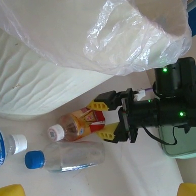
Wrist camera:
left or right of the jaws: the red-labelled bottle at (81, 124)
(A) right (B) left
B
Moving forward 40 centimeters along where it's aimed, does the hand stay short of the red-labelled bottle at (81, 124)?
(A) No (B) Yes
A
